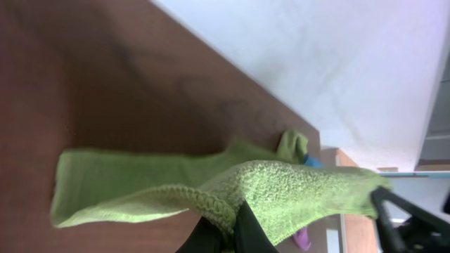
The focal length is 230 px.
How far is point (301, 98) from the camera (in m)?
0.67
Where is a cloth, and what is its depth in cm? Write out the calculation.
Position in the image: (117, 186)
Endpoints: (51, 207), (384, 178)
Size in the image = √((384 − 51)² + (207 − 178)²) = 334 px
Real size ≈ 33.4 cm
Depth = focal length × real size / size in the image = 230 × 33.4 / 334 = 23.0 cm
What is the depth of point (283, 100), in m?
0.68
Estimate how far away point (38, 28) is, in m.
0.21
